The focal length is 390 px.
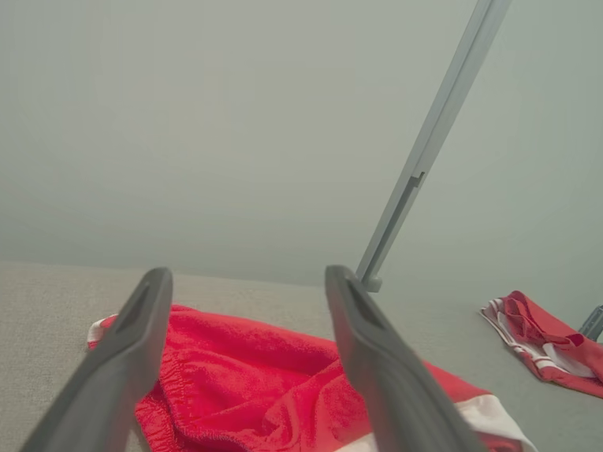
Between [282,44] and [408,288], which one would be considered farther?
[408,288]

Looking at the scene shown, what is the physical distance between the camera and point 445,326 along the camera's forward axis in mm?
530

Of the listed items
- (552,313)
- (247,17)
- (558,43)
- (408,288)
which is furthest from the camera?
(552,313)

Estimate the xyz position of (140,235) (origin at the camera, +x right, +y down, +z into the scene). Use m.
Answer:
(-0.293, 0.016, 0.678)

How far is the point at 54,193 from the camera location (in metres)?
0.596

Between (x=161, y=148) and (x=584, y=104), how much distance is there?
897mm

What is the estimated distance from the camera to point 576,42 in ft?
2.739

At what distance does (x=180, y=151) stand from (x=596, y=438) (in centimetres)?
65.7

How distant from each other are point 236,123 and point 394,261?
49.4 cm

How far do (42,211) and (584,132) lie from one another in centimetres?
113.7

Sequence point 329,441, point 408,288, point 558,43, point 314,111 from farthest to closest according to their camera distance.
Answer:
point 408,288 → point 558,43 → point 314,111 → point 329,441

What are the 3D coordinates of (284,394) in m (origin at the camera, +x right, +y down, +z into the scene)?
(-0.011, 0.119, 0.267)

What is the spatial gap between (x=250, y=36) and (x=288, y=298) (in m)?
0.413

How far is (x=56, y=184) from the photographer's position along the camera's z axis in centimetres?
59.0

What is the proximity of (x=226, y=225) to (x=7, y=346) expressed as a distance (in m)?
0.493

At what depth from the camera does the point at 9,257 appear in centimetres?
60.5

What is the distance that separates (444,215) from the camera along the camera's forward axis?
919 millimetres

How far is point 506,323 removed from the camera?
22.41 inches

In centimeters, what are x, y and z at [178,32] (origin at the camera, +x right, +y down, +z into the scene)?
(-18.2, -28.7, 56.8)

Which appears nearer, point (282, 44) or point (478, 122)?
point (282, 44)

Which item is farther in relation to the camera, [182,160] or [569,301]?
[569,301]

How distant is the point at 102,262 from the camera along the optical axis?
67.1 cm

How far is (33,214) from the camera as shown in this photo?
1.957ft
